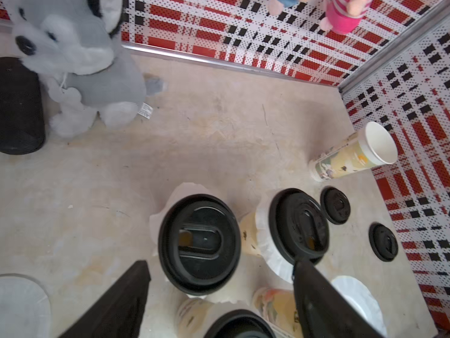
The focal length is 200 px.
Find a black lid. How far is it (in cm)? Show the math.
Pixel: (200, 240)
Endpoints: (158, 245), (240, 245)
Size in pixels = 240 − 158 = 82 px
Physical size ≈ 8.1 cm
Depth = focal length × physical size ÷ size in pixels = 200 × 8.1 ÷ 82 = 19.8 cm
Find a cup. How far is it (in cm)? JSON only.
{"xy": [369, 150], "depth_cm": 39.6}
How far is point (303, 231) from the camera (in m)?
0.24
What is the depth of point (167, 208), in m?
0.22
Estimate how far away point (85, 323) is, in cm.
6.1
